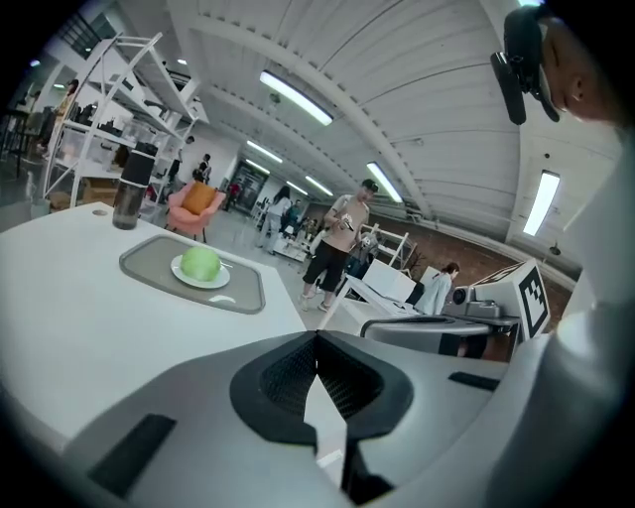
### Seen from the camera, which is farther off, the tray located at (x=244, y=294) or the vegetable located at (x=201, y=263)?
tray

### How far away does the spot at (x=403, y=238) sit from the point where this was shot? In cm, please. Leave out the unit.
313.4

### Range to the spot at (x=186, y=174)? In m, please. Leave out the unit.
3.833

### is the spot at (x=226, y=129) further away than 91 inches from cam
Yes

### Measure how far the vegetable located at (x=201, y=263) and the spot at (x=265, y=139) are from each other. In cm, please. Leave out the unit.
532.4

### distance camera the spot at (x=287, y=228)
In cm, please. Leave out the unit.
396.4

